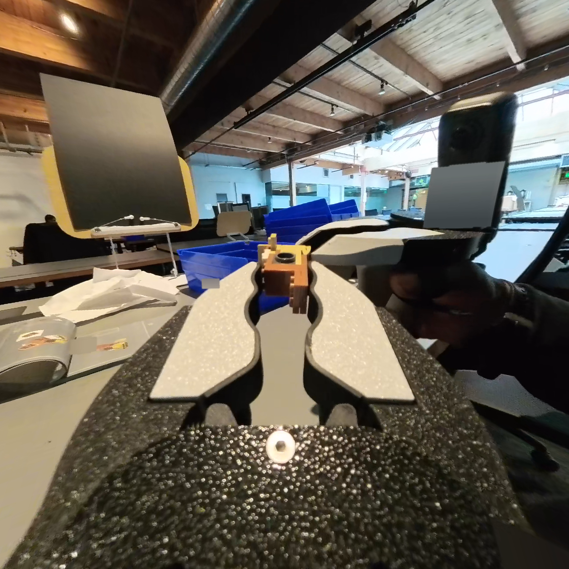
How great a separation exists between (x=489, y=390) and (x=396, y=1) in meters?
4.45

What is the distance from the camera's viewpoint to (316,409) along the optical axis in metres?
0.21

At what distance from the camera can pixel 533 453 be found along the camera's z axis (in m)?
0.90

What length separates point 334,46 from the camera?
11.800 feet

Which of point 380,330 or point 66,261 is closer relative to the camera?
point 380,330

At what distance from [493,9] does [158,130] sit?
4.48 m

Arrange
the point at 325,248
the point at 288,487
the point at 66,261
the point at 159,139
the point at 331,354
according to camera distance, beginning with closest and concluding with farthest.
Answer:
the point at 288,487 < the point at 331,354 < the point at 325,248 < the point at 159,139 < the point at 66,261

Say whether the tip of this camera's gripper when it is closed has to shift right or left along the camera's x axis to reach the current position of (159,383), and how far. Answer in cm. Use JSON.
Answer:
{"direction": "left", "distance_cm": 3.3}

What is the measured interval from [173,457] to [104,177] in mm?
813

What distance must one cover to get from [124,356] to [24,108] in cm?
709.6

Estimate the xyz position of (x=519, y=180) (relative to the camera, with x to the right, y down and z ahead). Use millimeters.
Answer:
(4544, -2019, 4613)

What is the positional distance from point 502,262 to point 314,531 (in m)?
1.21

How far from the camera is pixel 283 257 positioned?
0.465 ft

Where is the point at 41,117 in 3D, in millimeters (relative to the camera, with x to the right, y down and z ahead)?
(-4682, -3216, 4597)

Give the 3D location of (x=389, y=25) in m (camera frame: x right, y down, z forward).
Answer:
(1.220, -3.004, 2.764)

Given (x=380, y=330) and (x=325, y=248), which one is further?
(x=325, y=248)

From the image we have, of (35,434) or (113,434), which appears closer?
(113,434)

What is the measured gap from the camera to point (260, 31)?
8.116 ft

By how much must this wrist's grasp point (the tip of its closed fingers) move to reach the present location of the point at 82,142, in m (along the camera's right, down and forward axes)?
(-0.526, -0.359, 0.480)

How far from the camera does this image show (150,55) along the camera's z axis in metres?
3.54

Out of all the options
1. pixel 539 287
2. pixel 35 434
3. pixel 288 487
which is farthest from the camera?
pixel 539 287

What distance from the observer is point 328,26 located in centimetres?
197.1

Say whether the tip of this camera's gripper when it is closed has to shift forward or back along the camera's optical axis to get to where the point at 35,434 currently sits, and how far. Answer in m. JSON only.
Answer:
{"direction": "forward", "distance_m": 0.061}

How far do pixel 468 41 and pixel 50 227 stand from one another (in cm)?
623.6

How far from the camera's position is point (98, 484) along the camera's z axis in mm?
47

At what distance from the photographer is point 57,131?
1.970 ft

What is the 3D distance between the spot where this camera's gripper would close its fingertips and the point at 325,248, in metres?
0.03
